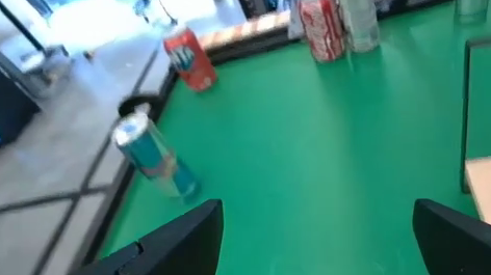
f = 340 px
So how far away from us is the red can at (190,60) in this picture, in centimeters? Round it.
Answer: That's 66cm.
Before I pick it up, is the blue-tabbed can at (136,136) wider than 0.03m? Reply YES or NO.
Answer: YES
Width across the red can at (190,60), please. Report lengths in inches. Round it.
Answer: 3in wide.
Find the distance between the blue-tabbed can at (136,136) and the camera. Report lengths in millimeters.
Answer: Depth: 407mm.
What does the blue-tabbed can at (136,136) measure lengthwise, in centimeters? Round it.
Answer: I make the blue-tabbed can at (136,136) about 13cm.
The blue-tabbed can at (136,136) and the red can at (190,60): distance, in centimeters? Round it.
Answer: Around 30cm.
